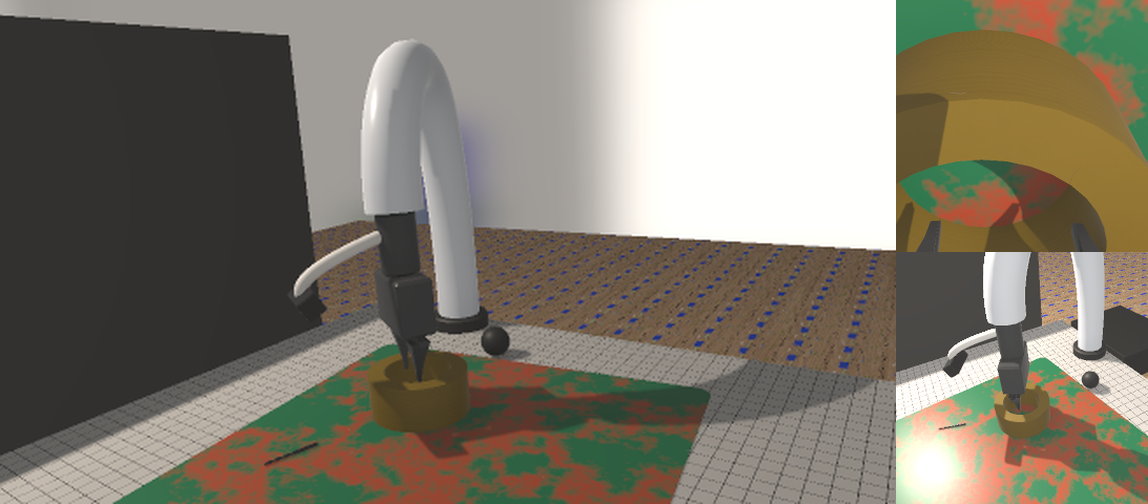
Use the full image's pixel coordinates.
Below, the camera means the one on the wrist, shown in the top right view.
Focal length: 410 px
Q: Is it the case that pixel (1011,163) is closer to the camera than pixel (984,149)? (yes/no)
A: no
Q: which is nearer, pixel (954,166) or pixel (1113,166)
A: pixel (1113,166)
Q: How far does pixel (1011,163) sit from pixel (1002,21) in cm? Roughly is fine. Spell it out.
A: six centimetres
Q: Quick one: depth of pixel (1044,71) in cm? Roughly is fine. Spell it out.
A: twelve centimetres
Q: Who's closer to the camera, pixel (1060,156) or pixel (1002,21)?
A: pixel (1060,156)
Q: how far away is pixel (954,166) from pixel (1044,71)
(in cm) Roughly is fine. Spell it out.
A: seven centimetres
